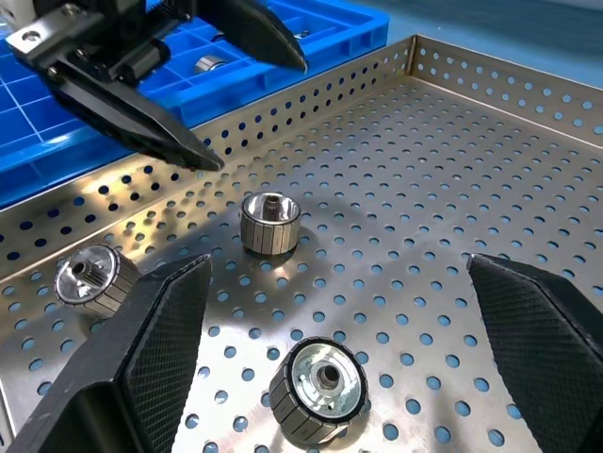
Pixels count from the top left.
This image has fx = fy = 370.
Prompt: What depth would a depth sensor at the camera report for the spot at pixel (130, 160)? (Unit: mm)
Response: 238 mm.

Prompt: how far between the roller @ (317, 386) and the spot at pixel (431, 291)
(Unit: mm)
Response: 94 mm.

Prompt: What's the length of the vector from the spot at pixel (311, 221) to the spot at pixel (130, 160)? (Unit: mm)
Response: 123 mm.

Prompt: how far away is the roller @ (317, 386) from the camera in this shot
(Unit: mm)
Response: 145 mm.

